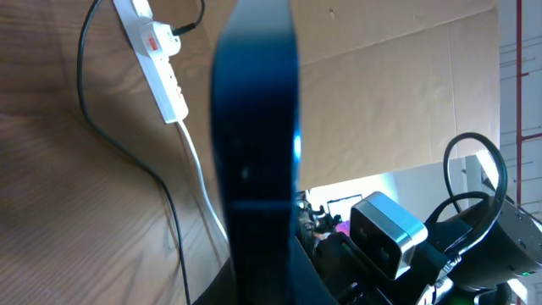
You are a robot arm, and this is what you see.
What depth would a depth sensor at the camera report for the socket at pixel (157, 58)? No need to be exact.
approximately 42 cm

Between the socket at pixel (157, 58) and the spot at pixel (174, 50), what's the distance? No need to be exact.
approximately 3 cm

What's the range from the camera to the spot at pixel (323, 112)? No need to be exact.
approximately 87 cm

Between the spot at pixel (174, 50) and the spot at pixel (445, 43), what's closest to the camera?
the spot at pixel (174, 50)

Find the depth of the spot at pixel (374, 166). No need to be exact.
approximately 93 cm

